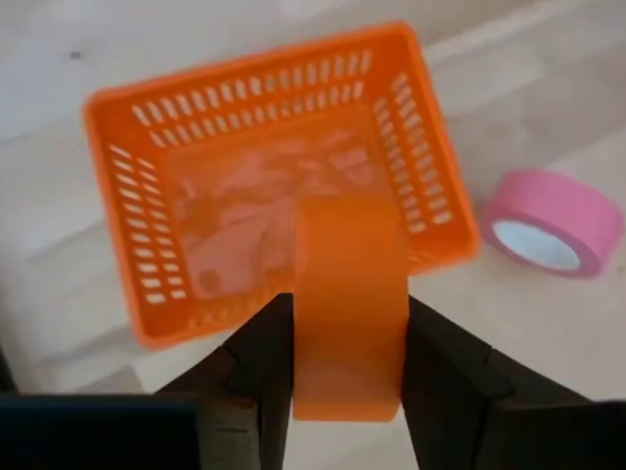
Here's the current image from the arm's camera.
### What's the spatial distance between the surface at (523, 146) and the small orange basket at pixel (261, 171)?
~15.6 cm

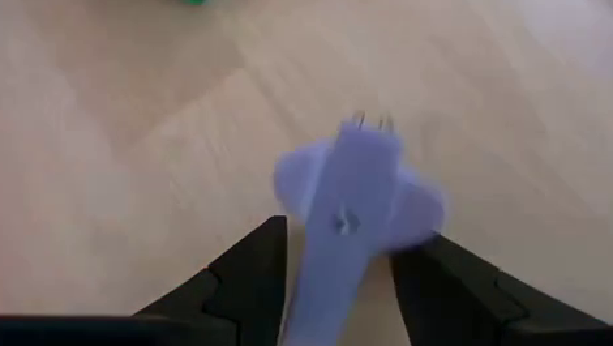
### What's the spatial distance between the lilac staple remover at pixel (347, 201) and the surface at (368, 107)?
~4.3 cm

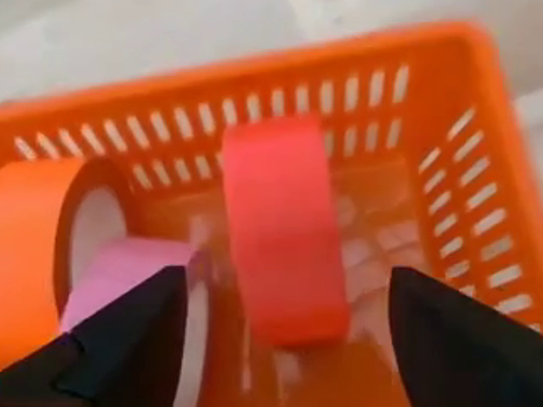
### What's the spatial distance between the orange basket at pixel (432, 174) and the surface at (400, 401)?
~7.0 cm

